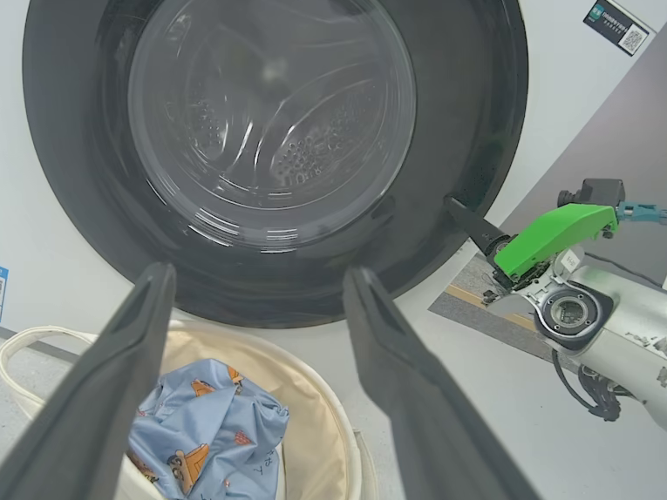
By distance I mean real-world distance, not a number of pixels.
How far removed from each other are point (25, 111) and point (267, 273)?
31.0cm

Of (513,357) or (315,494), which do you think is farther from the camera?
(513,357)

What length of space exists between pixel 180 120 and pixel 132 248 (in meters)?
0.158

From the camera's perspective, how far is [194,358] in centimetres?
56.0

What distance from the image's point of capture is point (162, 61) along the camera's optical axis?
409 millimetres

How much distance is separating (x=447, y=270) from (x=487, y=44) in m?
0.269

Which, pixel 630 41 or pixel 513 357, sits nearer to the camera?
pixel 630 41

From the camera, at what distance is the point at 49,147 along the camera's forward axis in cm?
39.5

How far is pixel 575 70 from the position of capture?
1.429 ft

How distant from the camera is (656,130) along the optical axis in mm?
1332

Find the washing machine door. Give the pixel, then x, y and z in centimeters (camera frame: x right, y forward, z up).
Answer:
[75,171], at (-27.2, 41.5, 8.3)

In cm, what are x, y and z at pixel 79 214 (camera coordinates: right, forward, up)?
(-28.1, 44.0, 3.9)

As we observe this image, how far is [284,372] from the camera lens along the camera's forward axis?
0.604 meters

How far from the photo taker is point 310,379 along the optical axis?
592 millimetres

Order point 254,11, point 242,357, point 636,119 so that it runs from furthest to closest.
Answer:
point 636,119 > point 242,357 > point 254,11

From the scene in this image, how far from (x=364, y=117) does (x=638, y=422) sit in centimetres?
140.8

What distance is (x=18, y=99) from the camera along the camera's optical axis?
1.298 feet

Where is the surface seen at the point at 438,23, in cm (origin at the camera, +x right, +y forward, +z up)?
(9.1, 37.5, 19.7)
